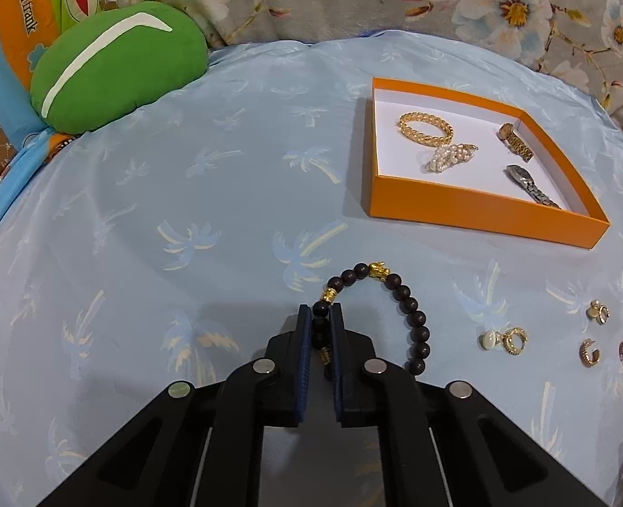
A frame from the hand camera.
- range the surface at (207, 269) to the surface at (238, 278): 0.021 m.
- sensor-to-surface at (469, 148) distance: 0.204 m.
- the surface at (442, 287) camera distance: 0.138 m.
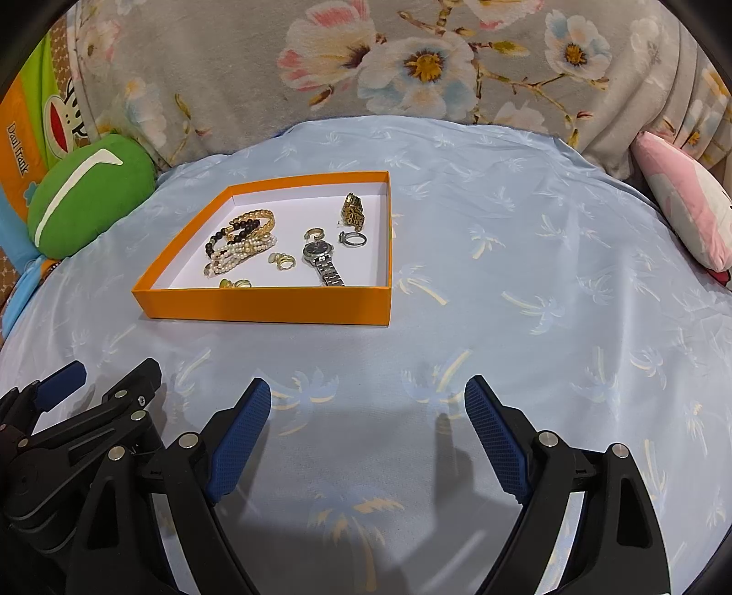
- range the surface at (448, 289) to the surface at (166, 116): 0.645 m.
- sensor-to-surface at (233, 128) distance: 0.445 m.
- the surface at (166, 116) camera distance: 0.380 m.
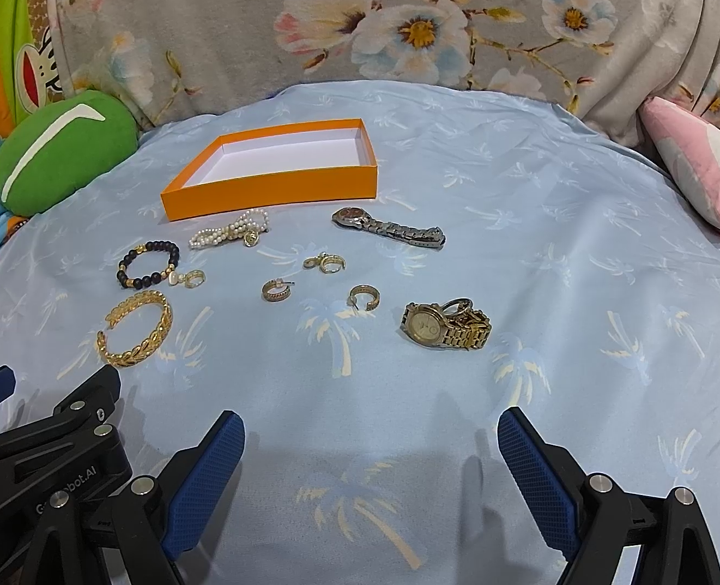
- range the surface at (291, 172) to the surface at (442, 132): 0.285 m.
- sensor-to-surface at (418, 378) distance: 0.156 m.
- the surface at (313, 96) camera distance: 0.533 m.
